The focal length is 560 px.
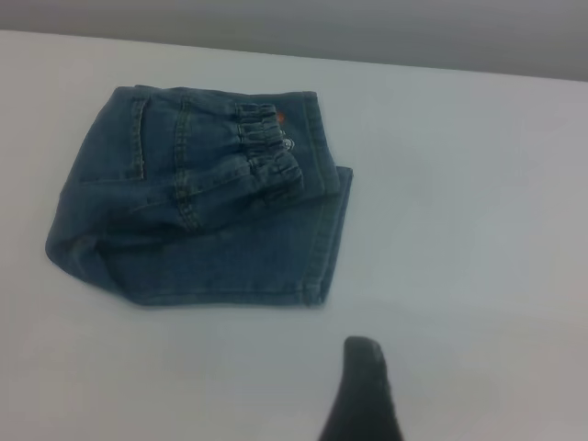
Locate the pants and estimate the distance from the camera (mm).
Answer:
(193, 220), 525 mm

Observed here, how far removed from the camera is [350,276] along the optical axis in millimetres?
520

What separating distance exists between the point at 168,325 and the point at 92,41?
48.8 cm

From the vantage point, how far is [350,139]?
647 millimetres

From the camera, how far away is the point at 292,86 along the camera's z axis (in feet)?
2.348

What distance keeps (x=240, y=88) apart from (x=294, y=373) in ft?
1.306

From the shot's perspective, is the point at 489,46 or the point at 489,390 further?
the point at 489,46

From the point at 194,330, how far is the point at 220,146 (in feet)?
0.615

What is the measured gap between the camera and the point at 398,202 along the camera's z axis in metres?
0.581

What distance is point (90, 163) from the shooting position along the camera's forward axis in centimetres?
57.7

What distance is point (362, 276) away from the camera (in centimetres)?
52.0

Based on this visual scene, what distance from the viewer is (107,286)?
1.609 ft

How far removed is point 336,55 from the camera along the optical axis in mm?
817

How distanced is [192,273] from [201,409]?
0.123 metres

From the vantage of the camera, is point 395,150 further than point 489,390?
Yes

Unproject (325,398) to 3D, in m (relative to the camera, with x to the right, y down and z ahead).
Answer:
(0.029, 0.136, 0.441)

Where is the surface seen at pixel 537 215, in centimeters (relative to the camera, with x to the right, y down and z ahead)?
(25.1, -1.0, 56.9)
